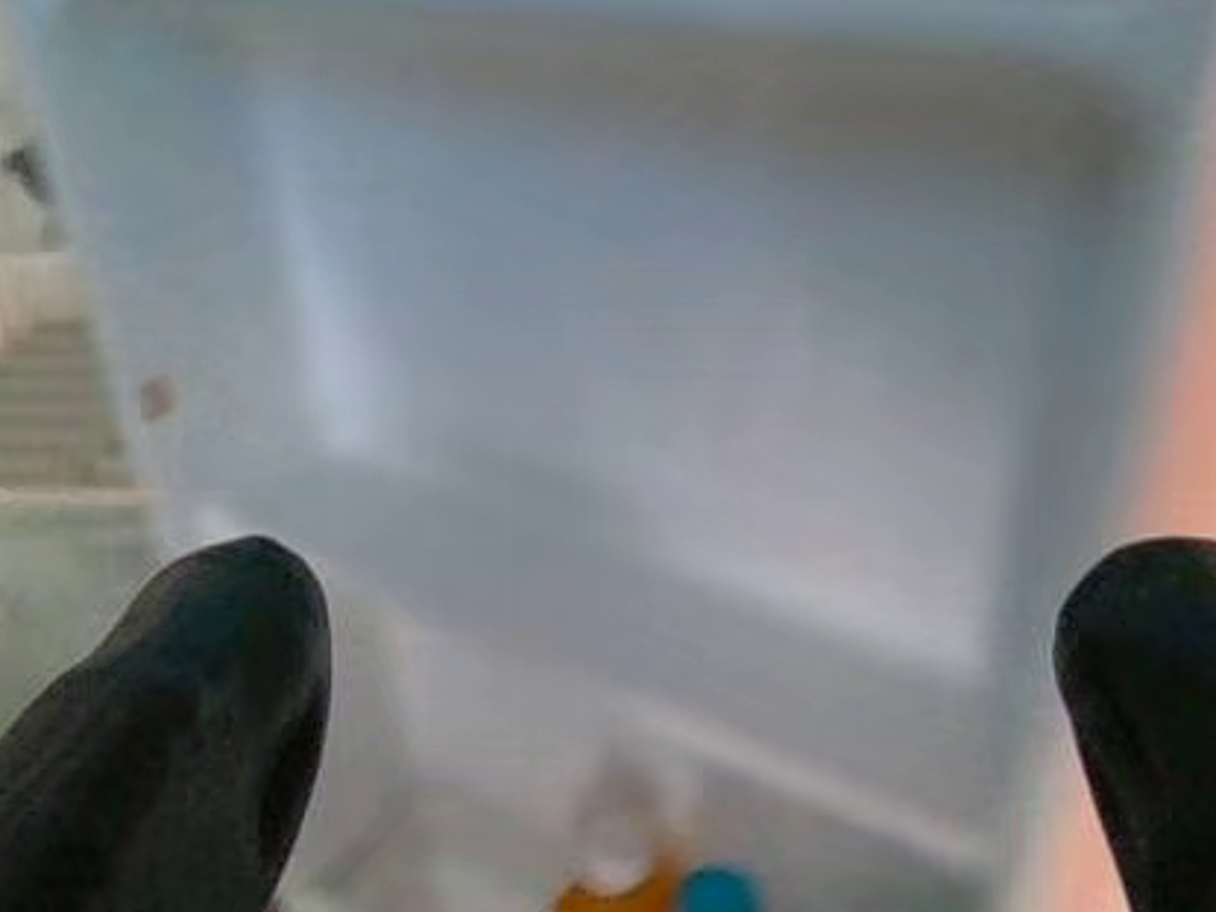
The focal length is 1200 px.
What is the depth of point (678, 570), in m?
0.396
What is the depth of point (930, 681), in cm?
34.9
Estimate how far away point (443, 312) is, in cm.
40.9
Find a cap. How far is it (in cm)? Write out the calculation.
Position in the image: (716, 895)
Edges: (681, 906), (757, 906)
Size in the image = 757 - 681 = 76 px
Real size ~ 3.0 cm
Depth = focal length * real size / size in the image = 1200 * 3.0 / 76 = 47.4 cm
